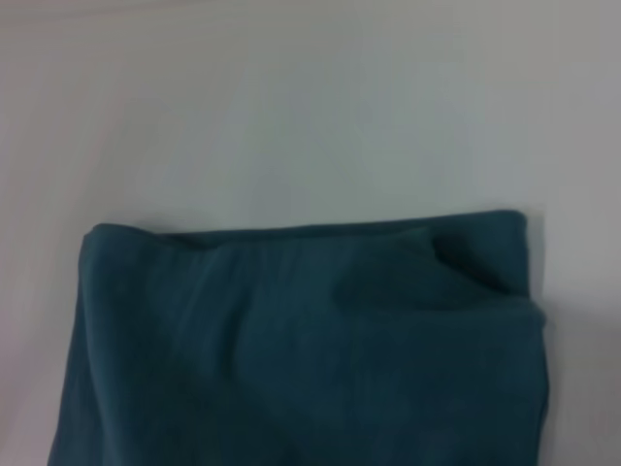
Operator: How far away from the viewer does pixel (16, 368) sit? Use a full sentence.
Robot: The distance from the camera to pixel (16, 368) is 368 millimeters.
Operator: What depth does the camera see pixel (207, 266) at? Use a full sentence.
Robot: Looking through the camera, pixel (207, 266) is about 329 millimeters away.
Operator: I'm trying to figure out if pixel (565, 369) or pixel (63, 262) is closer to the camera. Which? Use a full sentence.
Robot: Between pixel (565, 369) and pixel (63, 262), the one more in the foreground is pixel (565, 369).
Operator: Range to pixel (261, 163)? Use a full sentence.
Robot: The camera is separated from pixel (261, 163) by 347 millimeters.
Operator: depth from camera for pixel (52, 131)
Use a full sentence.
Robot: The distance from the camera to pixel (52, 131) is 441 millimeters.
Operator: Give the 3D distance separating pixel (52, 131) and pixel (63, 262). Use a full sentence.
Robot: Measured in 3D, the distance from pixel (52, 131) to pixel (63, 262) is 114 millimeters.
